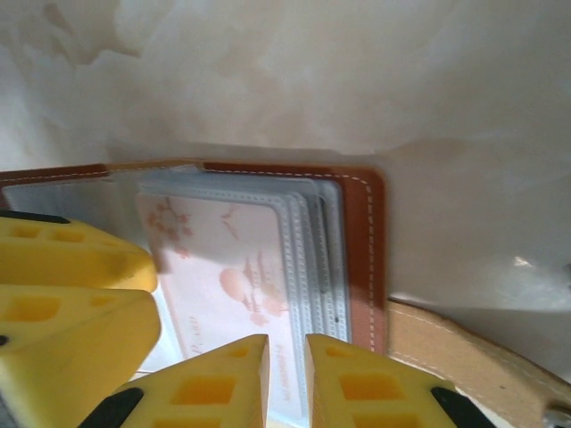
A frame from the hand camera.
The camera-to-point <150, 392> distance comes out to 6.2 centimetres.
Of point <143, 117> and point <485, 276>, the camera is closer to point <485, 276>.
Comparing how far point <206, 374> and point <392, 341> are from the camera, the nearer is point <206, 374>.
